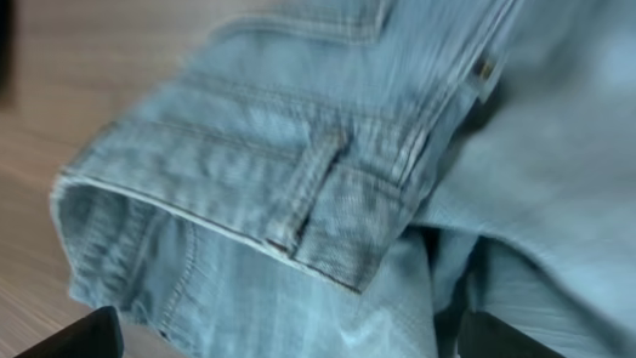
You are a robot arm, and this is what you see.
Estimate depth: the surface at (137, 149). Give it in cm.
18.4 centimetres
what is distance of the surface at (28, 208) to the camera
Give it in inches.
14.3 inches
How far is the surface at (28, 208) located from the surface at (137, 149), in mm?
267 millimetres
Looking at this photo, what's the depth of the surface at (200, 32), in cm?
25.5 centimetres
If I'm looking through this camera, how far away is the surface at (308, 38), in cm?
17.5 centimetres
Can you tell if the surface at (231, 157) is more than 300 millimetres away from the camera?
no
